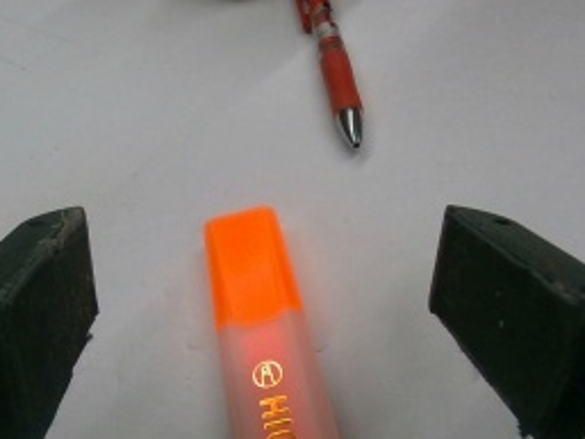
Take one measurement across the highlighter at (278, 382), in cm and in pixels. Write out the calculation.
Real size ~ 2.3 cm
Edges: (227, 396), (320, 372)
Apparent size = sqrt((320 - 227)**2 + (396 - 372)**2) = 96 px
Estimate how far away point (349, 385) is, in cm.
12.7
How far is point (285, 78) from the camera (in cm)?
21.2
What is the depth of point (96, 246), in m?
0.18
